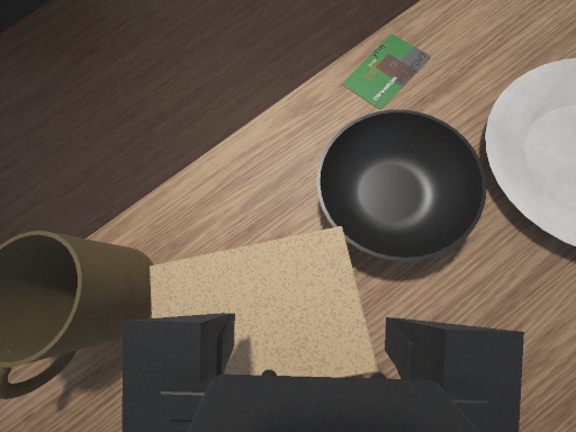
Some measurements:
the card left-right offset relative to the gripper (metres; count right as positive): +0.097
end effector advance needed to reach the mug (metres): 0.111
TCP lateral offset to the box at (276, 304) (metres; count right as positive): -0.019
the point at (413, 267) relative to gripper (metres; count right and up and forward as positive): [+0.102, +0.009, +0.105]
